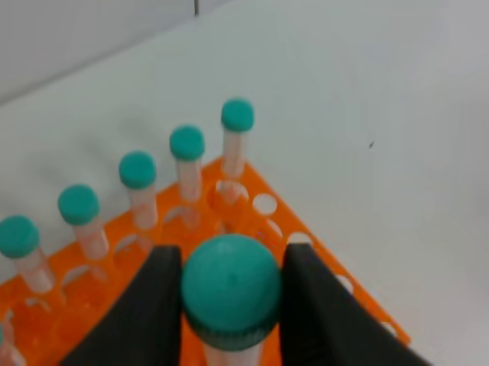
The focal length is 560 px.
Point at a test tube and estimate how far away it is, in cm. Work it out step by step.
Location: (230, 279)
Opposite edges: (181, 293), (280, 293)
Size in pixels = 280 - 181 = 99 px
Actual size: about 2.0 cm
Distance = focal length * actual size / size in pixels = 560 * 2.0 / 99 = 11.3 cm
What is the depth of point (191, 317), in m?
0.108
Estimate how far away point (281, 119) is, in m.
0.497
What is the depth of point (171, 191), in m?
0.374
